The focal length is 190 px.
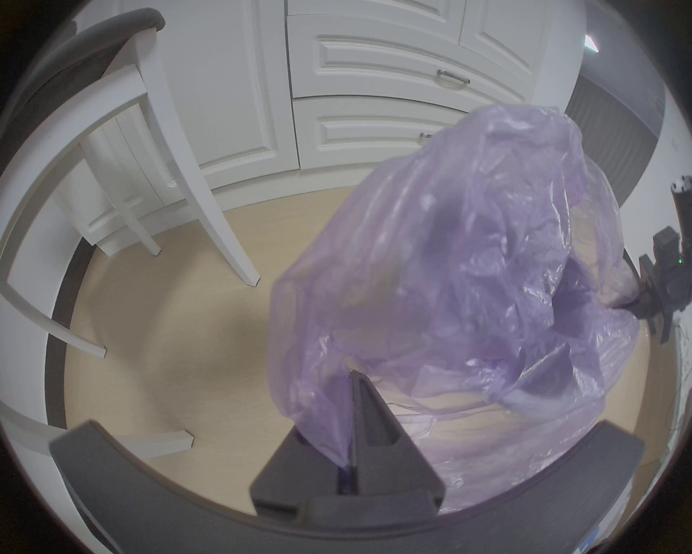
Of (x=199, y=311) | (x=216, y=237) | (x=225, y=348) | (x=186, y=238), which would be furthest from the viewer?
(x=186, y=238)

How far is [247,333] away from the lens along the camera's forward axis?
0.31m

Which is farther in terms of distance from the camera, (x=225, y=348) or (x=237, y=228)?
(x=237, y=228)

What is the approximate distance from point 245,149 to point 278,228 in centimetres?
21.3

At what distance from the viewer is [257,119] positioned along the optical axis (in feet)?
1.01

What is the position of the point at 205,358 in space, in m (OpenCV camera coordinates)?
(-0.259, 0.149, 0.278)

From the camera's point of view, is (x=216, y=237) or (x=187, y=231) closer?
(x=216, y=237)

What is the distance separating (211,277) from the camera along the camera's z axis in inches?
14.43

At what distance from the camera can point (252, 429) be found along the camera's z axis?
0.23 m

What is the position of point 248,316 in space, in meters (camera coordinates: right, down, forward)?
(-0.185, 0.073, 0.325)

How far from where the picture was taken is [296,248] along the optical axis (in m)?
0.41

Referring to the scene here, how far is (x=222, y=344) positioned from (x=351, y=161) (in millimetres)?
538

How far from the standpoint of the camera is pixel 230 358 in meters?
0.28

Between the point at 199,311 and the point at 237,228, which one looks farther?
the point at 237,228

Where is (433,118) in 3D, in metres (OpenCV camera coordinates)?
(0.244, -0.444, 0.390)

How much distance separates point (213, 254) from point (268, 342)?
0.27m

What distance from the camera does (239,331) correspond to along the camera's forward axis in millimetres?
309

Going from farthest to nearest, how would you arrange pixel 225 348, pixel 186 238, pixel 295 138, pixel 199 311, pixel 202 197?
1. pixel 186 238
2. pixel 295 138
3. pixel 199 311
4. pixel 225 348
5. pixel 202 197

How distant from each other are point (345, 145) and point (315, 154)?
0.271ft

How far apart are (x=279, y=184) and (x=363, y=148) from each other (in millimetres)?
250

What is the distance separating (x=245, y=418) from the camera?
0.767 feet

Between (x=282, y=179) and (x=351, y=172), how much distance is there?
201 millimetres

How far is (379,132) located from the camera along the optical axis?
1.349ft
